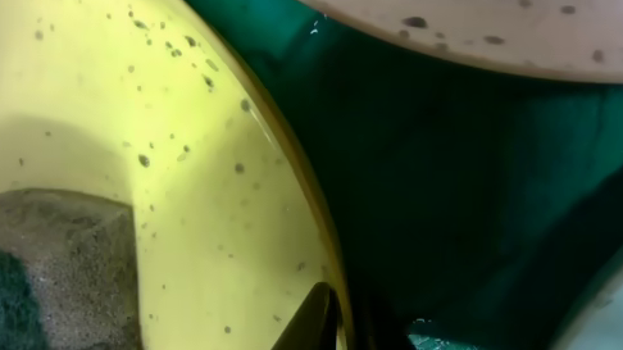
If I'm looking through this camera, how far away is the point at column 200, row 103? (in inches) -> ~4.1 in
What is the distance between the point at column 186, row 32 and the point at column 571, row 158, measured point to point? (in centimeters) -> ~9.1 cm
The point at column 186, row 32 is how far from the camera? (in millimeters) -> ~100 mm
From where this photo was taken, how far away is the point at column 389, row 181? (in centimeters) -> ~9.6 cm
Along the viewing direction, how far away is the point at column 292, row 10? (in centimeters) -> ~9.2 cm
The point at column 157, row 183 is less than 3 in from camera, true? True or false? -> false
